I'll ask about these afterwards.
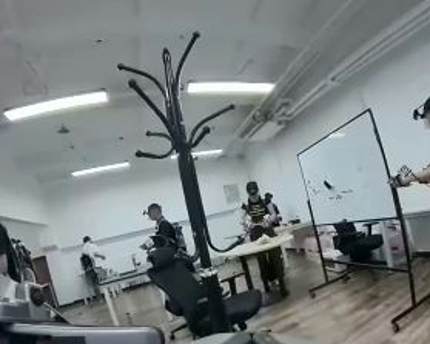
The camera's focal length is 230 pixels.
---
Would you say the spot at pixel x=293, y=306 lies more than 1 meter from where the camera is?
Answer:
Yes.
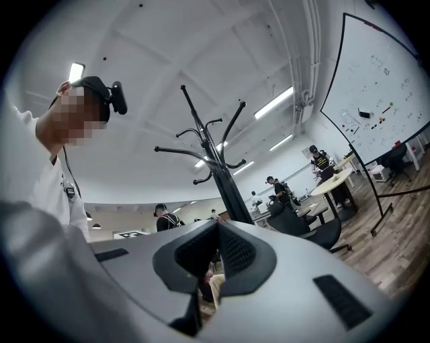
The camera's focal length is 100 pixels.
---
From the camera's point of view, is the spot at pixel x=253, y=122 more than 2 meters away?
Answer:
Yes.
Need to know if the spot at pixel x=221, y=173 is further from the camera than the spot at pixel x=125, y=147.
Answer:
No.
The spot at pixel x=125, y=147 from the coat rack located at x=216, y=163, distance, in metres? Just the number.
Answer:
3.55
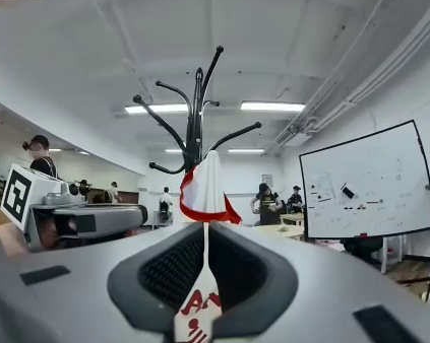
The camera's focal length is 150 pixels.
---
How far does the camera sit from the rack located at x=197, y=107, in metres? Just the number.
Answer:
0.47
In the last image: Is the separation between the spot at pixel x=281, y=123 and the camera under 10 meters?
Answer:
Yes.
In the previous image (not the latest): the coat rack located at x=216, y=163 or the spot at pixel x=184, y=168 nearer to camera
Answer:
coat rack located at x=216, y=163
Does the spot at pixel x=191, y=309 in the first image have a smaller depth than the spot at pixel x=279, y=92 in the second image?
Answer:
Yes.
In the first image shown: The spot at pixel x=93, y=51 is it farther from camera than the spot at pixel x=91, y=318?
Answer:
No.
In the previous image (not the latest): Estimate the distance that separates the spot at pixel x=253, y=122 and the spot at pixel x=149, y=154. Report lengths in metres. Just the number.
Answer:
3.74
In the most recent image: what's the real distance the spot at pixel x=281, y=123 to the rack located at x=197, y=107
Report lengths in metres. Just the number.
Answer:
4.78
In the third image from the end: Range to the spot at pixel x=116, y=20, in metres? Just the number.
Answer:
2.72
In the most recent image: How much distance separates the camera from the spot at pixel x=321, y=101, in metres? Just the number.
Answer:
2.95
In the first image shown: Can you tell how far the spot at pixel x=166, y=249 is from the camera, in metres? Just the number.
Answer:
2.08
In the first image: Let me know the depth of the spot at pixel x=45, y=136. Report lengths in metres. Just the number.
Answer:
4.32
